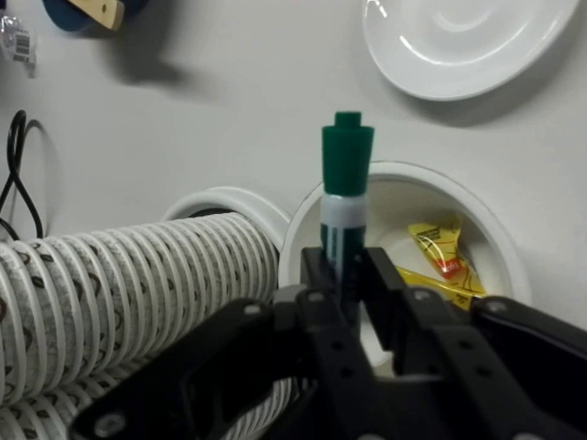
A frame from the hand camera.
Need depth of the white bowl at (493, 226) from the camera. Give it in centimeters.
22.0 centimeters.
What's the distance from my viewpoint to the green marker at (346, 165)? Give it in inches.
6.0 inches from the camera.
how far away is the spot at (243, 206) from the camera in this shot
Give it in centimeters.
35.7 centimeters or so.
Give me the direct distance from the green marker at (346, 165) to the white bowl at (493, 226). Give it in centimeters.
Somewhere around 10.4 centimeters.
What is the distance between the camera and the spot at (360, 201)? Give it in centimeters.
Roughly 16.0 centimeters from the viewpoint.
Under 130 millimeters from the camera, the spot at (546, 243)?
no
